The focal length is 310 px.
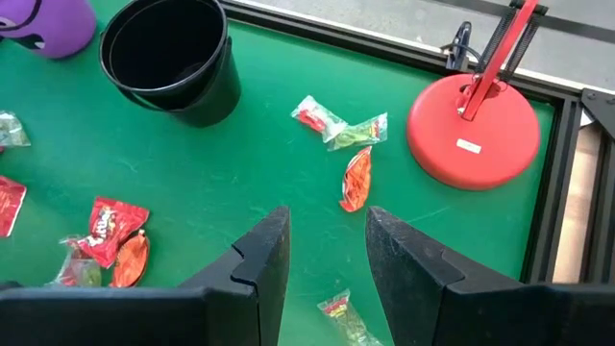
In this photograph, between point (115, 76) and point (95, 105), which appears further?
point (95, 105)

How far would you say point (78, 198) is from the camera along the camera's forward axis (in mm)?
416

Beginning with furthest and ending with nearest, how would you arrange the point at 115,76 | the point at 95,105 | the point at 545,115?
the point at 95,105 → the point at 545,115 → the point at 115,76

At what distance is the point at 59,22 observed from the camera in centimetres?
44.1

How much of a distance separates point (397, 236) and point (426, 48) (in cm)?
41.8

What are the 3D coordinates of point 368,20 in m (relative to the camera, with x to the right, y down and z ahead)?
(0.298, -0.726, 1.499)

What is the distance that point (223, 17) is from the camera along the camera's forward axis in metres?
0.340

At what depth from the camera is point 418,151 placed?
37.2cm

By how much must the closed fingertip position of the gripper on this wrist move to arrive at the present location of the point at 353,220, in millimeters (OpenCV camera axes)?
(44, 39, 260)

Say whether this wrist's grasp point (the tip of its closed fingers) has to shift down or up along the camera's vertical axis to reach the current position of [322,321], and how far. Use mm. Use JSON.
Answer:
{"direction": "down", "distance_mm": 143}

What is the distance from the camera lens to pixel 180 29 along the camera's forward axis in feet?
1.357

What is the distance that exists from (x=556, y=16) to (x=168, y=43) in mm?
1728

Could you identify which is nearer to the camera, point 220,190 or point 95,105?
point 220,190

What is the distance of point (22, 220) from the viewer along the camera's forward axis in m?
0.413

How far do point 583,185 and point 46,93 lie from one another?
0.745 meters

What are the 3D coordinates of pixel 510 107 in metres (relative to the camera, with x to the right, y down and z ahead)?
(0.240, -0.076, 0.365)

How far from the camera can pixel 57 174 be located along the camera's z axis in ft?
1.418

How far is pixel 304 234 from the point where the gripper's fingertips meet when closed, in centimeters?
26.7

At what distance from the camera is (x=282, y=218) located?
0.094 m

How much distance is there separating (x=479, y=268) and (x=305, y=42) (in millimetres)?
452

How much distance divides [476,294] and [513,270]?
354mm

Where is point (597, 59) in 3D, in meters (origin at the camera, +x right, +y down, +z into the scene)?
(1.226, -0.474, 1.309)

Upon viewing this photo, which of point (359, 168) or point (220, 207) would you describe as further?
point (220, 207)

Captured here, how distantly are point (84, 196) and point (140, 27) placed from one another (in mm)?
234

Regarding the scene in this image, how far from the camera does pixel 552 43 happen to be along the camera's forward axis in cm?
135.9

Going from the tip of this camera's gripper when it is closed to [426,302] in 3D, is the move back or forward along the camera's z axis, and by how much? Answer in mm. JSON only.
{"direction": "back", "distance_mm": 43}

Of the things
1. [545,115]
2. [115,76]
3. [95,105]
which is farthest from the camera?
[95,105]
